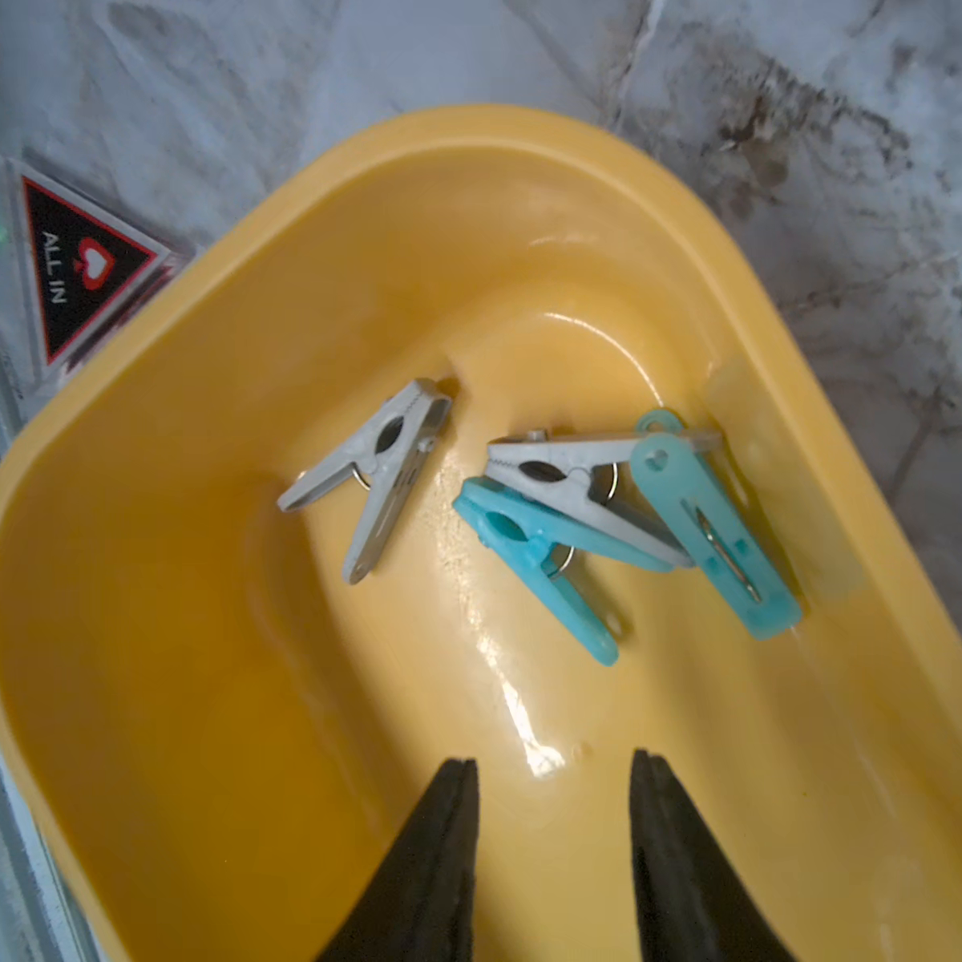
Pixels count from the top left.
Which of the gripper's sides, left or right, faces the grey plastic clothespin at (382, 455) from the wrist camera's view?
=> left
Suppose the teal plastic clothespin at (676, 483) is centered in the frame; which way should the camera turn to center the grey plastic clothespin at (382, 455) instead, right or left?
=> left
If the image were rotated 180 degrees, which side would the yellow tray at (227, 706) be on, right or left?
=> right
